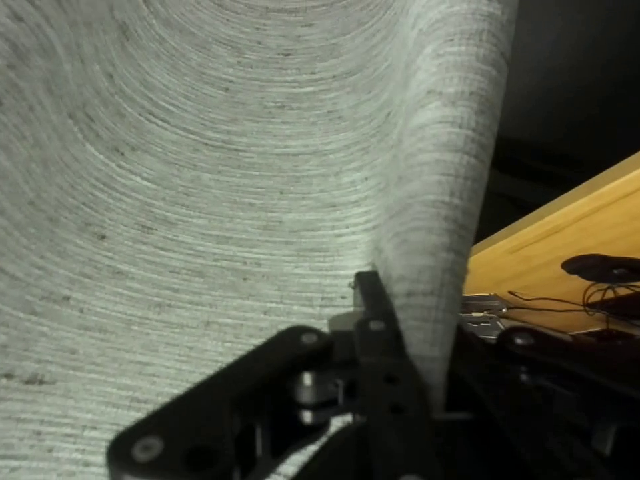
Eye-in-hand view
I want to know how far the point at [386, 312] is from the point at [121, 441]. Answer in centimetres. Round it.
8 centimeters
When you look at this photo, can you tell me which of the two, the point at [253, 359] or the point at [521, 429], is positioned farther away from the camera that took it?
the point at [253, 359]
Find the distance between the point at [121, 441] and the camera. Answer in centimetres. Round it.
9 centimeters
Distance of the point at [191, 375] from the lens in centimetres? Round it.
19 centimeters
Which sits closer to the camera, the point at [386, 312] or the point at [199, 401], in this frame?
the point at [199, 401]
